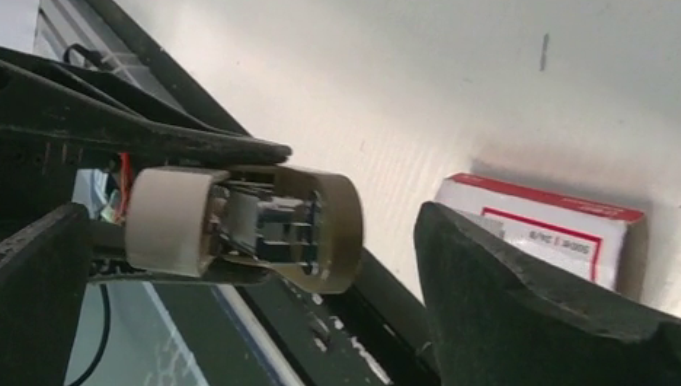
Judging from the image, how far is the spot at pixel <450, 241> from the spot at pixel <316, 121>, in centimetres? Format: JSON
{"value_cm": 19.3}

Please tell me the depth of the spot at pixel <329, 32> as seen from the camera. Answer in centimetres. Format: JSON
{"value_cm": 30.4}

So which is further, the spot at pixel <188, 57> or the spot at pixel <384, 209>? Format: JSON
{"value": "spot at pixel <188, 57>"}

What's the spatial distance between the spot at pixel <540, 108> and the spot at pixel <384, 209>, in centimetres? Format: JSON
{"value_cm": 8.5}

